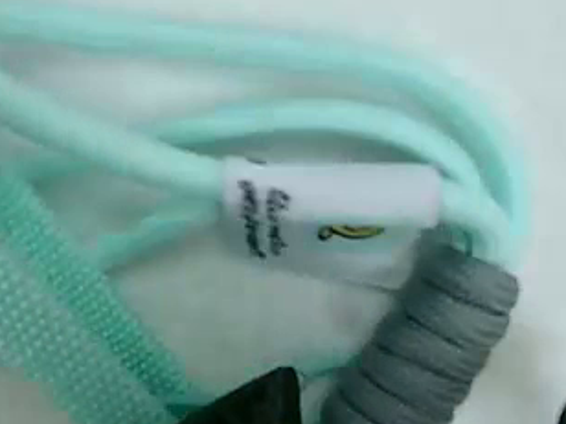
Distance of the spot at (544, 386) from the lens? about 142 mm
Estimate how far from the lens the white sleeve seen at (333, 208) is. about 126 mm
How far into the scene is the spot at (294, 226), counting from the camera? about 130 mm
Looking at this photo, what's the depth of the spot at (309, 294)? about 146 mm
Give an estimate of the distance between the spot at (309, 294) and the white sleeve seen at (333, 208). about 25 mm
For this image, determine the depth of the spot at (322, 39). about 133 mm
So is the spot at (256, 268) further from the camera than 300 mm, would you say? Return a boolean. false
